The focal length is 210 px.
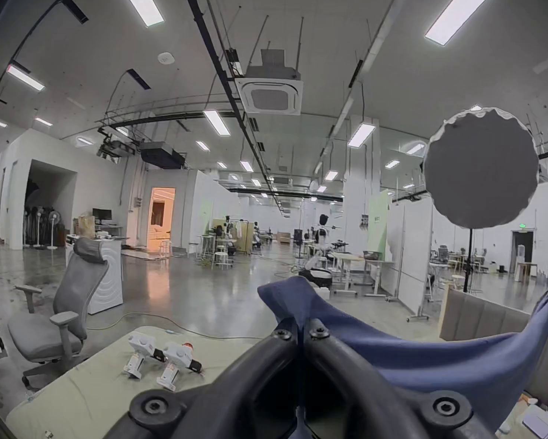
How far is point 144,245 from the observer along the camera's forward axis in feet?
20.740

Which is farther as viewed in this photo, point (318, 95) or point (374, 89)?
point (318, 95)

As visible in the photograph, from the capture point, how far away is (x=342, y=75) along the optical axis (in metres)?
4.218

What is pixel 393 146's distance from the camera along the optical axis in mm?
5945

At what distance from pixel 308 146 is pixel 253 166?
2.172 meters

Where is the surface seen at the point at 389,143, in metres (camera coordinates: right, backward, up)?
(3.771, -5.967, 2.603)

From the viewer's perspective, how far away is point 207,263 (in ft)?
18.285

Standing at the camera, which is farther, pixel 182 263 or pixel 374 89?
pixel 182 263

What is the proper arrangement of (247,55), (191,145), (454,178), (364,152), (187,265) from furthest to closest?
(191,145) > (364,152) > (187,265) > (247,55) > (454,178)

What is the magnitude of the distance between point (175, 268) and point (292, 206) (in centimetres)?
421.7

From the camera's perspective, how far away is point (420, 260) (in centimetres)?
252.6

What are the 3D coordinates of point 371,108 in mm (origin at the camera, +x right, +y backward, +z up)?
(2709, -5063, 3257)

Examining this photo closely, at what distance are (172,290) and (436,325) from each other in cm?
411.0

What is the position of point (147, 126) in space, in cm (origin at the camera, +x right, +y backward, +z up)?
(-448.6, -608.3, 320.6)

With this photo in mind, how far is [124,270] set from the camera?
150.47 inches

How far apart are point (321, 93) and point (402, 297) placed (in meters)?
5.422

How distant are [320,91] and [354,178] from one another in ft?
9.098

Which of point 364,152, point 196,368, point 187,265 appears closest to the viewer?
point 196,368

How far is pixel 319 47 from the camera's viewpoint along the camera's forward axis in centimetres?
353.8

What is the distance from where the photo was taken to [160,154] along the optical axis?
5.957m

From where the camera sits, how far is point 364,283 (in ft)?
14.551

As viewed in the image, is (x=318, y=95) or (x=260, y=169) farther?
(x=260, y=169)

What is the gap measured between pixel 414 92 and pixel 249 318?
5.947 meters
